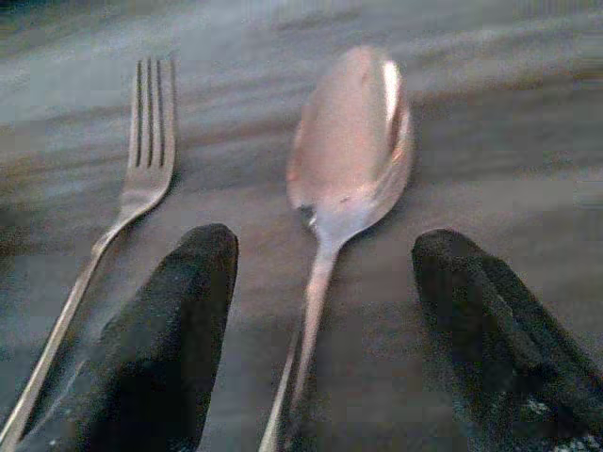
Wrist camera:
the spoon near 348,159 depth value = 117 millimeters
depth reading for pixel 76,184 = 160 millimeters
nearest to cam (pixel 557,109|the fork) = pixel 557,109
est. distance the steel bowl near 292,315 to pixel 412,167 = not in view
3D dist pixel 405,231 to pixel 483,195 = 24 millimeters
